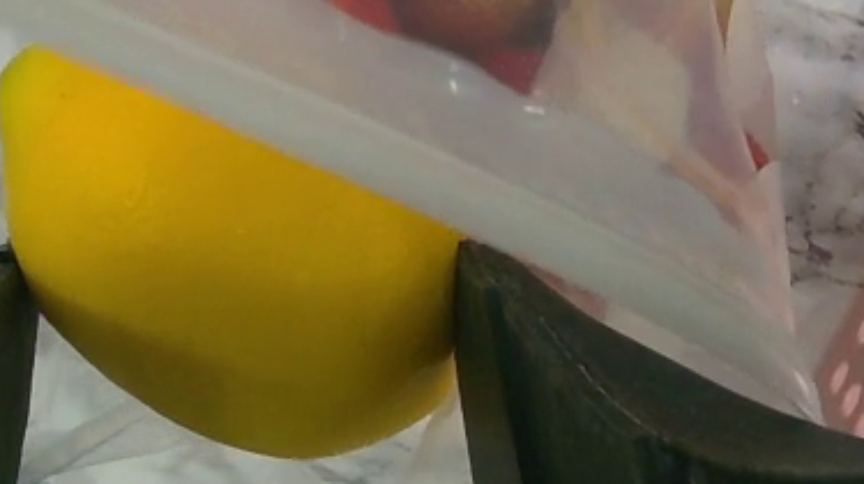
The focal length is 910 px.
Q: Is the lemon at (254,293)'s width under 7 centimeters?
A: yes
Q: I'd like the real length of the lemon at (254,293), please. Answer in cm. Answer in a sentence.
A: It comes to about 7.6 centimeters.
